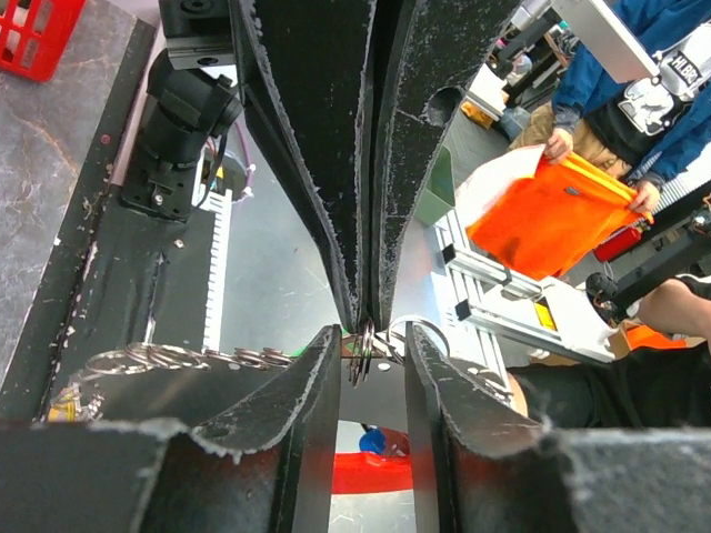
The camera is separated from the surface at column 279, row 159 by 0.14 m.
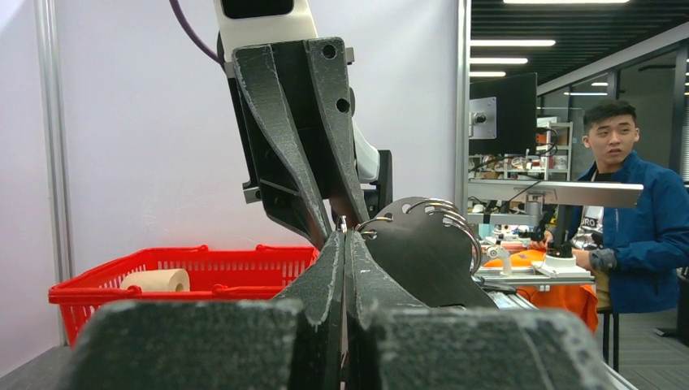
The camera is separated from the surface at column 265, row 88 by 0.19 m.
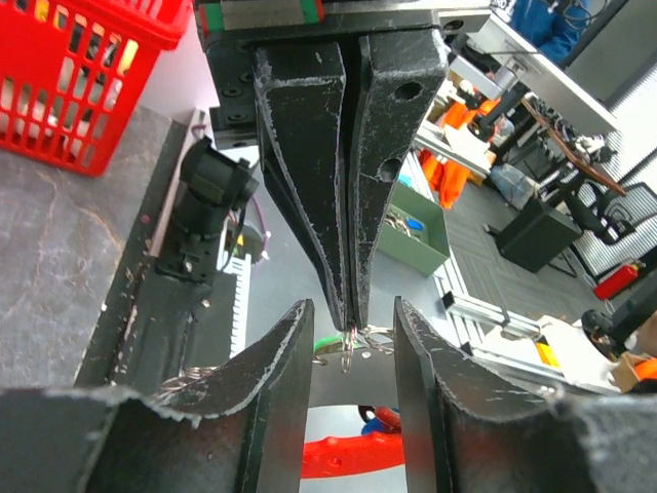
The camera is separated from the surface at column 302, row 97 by 0.11 m.
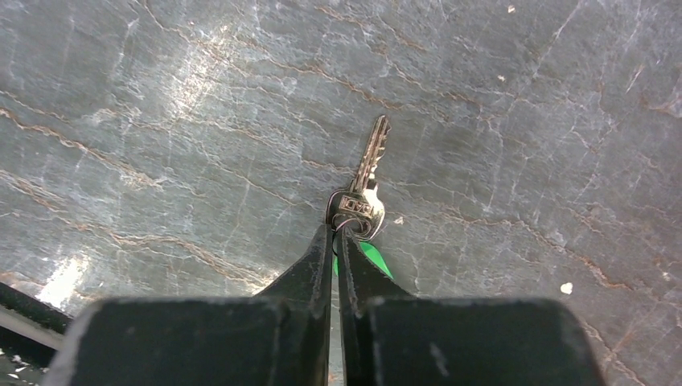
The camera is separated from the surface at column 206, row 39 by 0.13 m.
